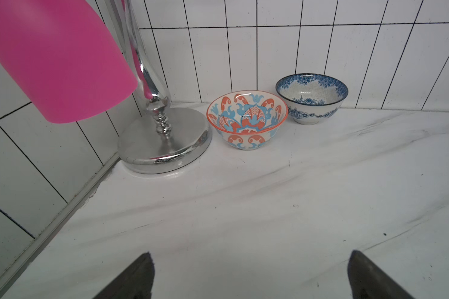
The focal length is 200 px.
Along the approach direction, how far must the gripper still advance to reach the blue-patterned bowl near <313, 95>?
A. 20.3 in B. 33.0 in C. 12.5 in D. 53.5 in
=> C
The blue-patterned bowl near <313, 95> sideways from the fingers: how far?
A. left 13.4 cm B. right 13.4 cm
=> B
